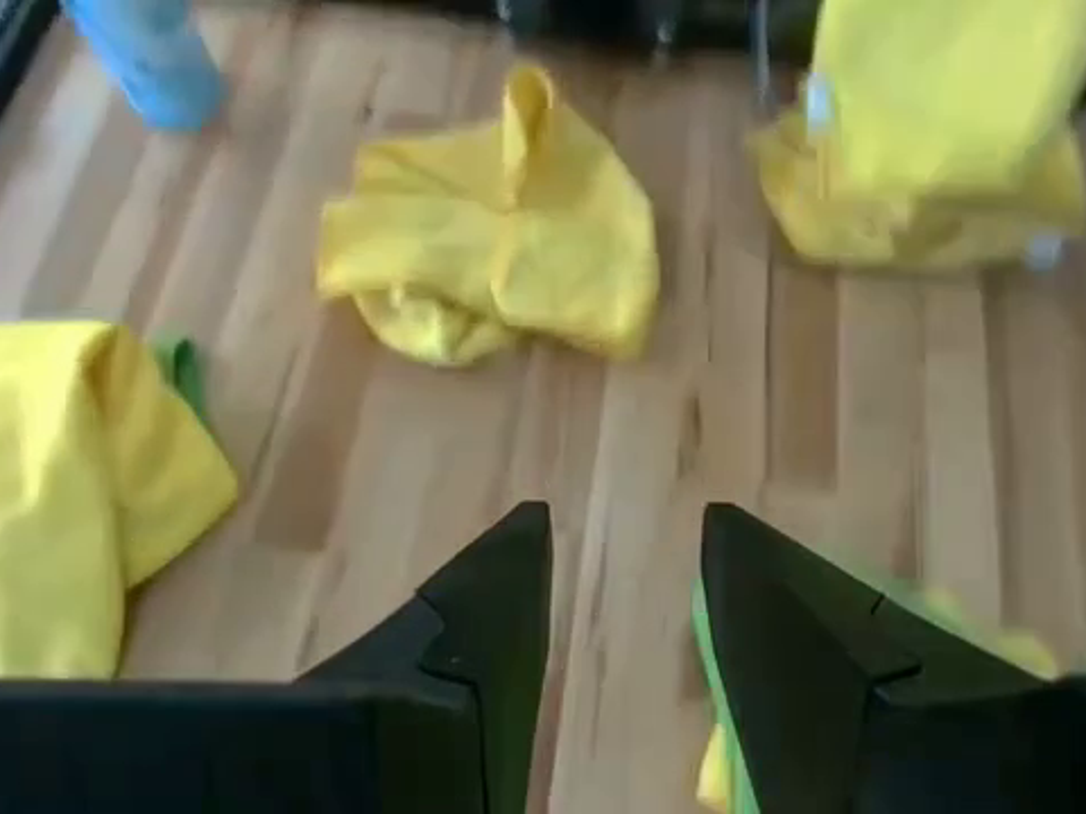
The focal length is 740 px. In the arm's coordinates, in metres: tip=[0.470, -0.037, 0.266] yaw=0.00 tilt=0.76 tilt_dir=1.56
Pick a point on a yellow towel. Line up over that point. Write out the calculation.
Yellow towel: at (489, 229)
Where the gripper would land: (588, 676)
Error right in the picture ~ -0.055 m
Error up in the picture ~ 0.243 m
Picture right, in the arm's axes = (cos(yaw), sin(yaw)) = (cos(0.00), sin(0.00)) = (1.000, 0.000)
Picture up, in the arm's axes = (-sin(yaw), cos(yaw)) = (0.000, 1.000)
Move = error right * picture right + error up * picture up = -0.055 * (1.000, 0.000) + 0.243 * (0.000, 1.000) = (-0.055, 0.243) m
Goal = tip + move = (0.470, -0.037) + (-0.055, 0.243) = (0.415, 0.206) m
Length of the move = sqrt((-0.055)**2 + 0.243**2) = 0.249 m
Already lined up (within 0.02 m)? 0.249 >= 0.02, so no
